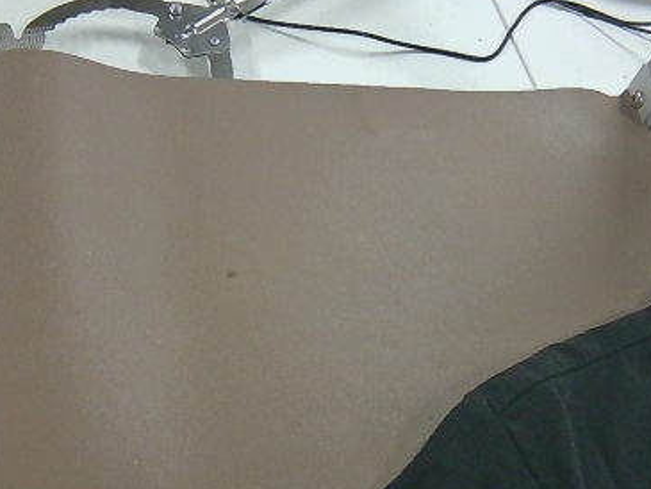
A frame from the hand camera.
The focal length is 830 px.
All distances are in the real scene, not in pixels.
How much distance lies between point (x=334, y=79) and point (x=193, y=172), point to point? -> It's about 25.4 cm.
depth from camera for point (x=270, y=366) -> That's 32.0 cm.
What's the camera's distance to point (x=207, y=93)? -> Depth: 40.4 cm.
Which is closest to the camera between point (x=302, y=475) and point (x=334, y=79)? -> Point (x=302, y=475) is closer to the camera.
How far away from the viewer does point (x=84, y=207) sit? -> It's 34.6 cm away.
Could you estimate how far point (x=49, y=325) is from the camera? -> Depth: 31.0 cm.
